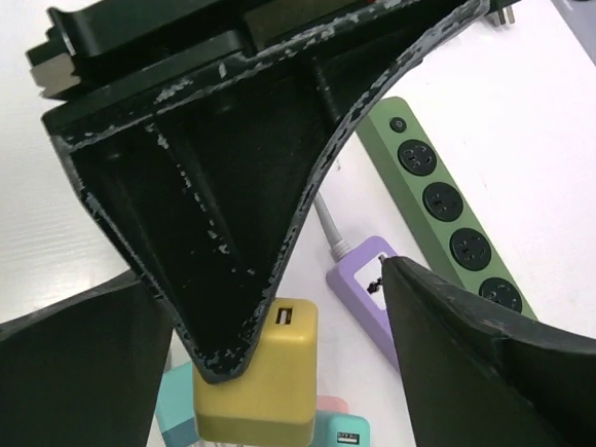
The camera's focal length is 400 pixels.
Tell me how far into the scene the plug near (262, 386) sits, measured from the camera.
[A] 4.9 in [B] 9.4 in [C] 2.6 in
[A] 4.9 in
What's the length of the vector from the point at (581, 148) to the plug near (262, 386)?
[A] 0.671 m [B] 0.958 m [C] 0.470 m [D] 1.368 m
[C] 0.470 m
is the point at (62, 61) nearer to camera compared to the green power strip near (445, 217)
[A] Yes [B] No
[A] Yes
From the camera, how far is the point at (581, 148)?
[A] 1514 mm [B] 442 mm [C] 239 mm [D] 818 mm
[B] 442 mm
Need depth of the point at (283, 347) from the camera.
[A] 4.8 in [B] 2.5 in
[A] 4.8 in
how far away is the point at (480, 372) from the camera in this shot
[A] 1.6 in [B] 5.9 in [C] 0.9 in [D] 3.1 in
[D] 3.1 in
